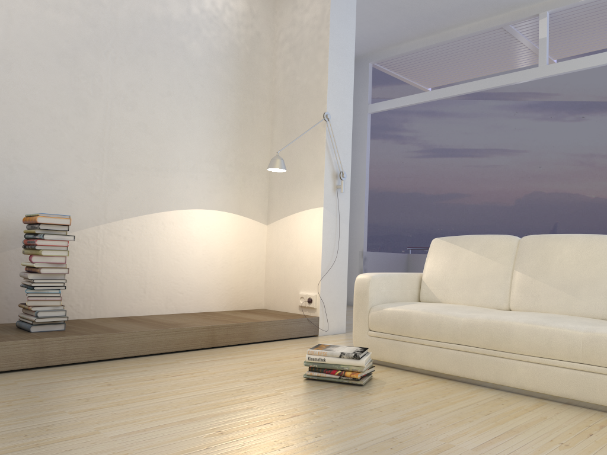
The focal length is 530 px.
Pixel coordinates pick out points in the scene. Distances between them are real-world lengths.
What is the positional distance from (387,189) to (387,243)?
43.5 inches

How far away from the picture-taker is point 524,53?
704cm

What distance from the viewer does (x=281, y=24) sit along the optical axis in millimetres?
4999

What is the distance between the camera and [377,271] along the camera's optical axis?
24.9 ft

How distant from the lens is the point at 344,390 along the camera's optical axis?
262 cm

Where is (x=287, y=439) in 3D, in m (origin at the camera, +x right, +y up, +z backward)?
(-0.06, -0.76, -1.88)

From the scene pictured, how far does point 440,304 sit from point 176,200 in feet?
7.31

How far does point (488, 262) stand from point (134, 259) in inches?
101

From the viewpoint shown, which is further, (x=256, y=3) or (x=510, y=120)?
(x=510, y=120)

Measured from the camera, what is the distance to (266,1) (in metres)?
4.98

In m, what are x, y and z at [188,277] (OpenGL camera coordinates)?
(-0.94, -0.41, -4.33)

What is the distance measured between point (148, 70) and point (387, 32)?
3733 mm

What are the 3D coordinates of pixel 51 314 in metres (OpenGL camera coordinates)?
(-1.49, -0.52, -3.11)

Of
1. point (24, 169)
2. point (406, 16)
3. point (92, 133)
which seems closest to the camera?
point (24, 169)

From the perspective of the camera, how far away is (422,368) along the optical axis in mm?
3049

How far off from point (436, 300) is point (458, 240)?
0.45 metres

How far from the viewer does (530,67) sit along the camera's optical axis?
36.5ft

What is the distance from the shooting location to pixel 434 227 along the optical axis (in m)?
10.6

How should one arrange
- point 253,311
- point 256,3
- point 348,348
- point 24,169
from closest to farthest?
1. point 348,348
2. point 24,169
3. point 253,311
4. point 256,3

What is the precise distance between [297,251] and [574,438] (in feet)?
9.52

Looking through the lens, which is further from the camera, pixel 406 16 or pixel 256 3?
pixel 406 16

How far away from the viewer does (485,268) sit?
3.43 m

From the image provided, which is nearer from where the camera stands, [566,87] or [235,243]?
[235,243]
